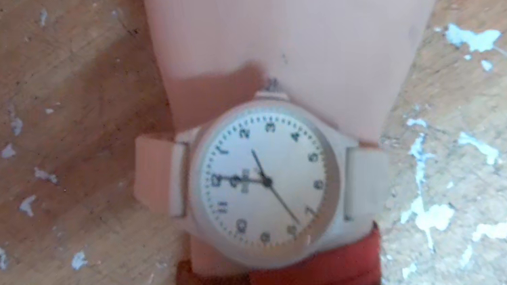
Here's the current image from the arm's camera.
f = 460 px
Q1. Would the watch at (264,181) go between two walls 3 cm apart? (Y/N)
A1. N

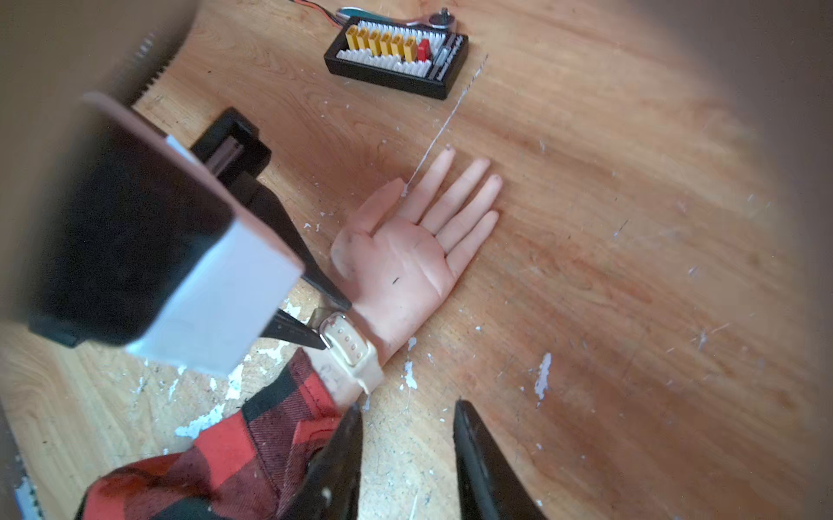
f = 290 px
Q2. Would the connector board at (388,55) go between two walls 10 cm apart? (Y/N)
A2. Y

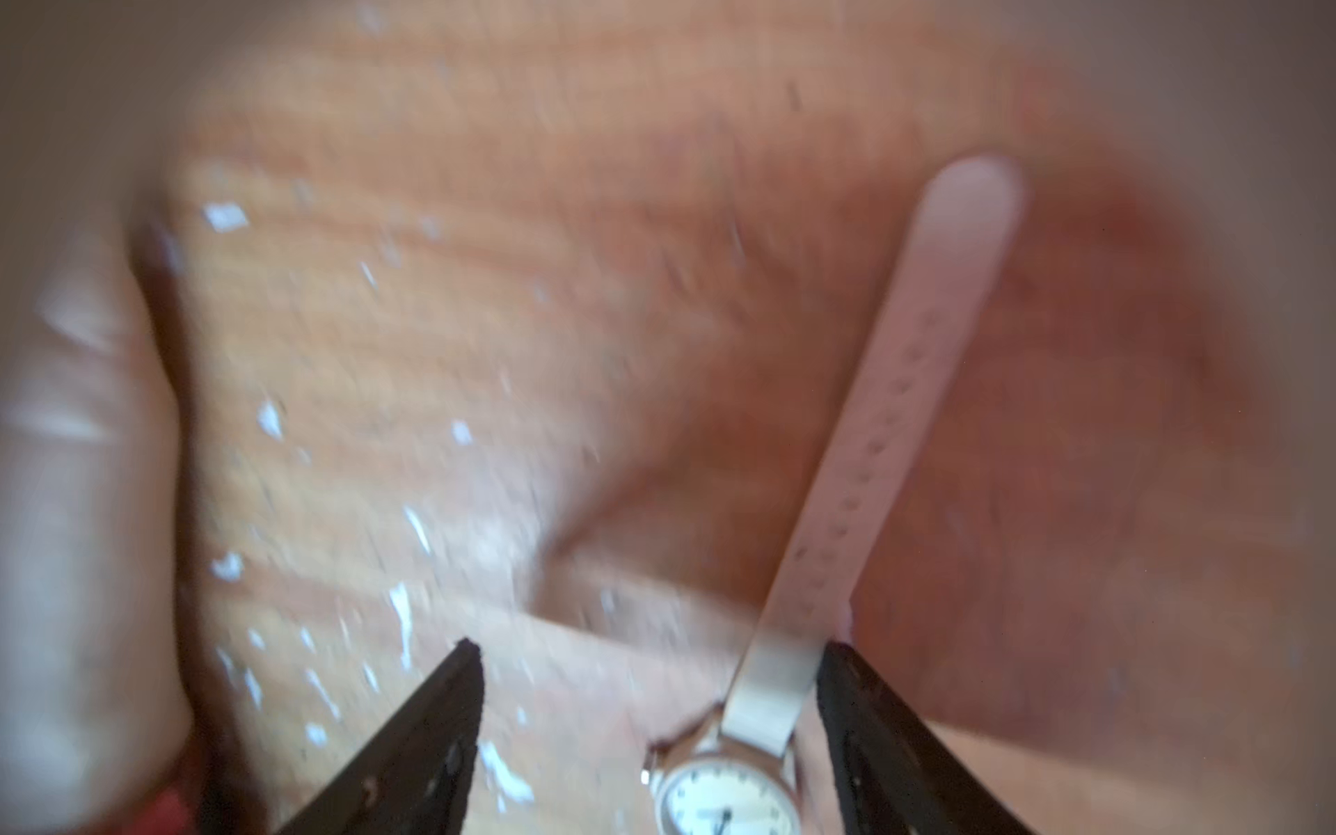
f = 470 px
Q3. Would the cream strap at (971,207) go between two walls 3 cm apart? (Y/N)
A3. Y

